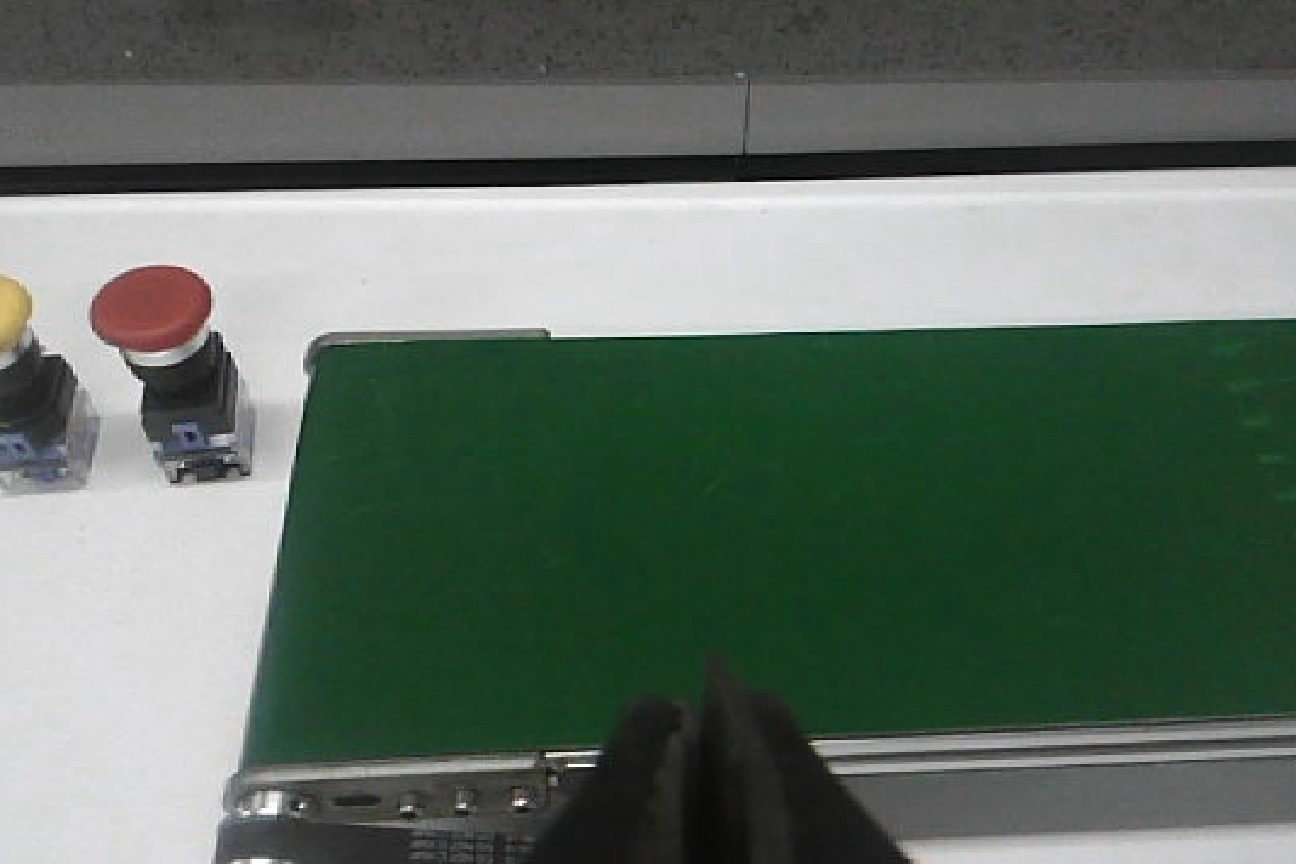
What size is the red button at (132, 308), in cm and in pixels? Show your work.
Real size ≈ 3.7 cm
Edge pixels: (91, 308), (209, 308)
Size in the image = 209 - 91 = 118 px
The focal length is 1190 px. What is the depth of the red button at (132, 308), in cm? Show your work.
Distance from the camera = focal length * real size / size in the image = 1190 * 3.7 / 118 = 37.3 cm
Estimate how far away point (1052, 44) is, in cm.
51.1
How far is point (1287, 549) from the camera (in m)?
0.35
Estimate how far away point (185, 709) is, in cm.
38.9
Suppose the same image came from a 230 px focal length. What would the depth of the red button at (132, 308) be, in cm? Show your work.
Distance from the camera = focal length * real size / size in the image = 230 * 3.7 / 118 = 7.2 cm
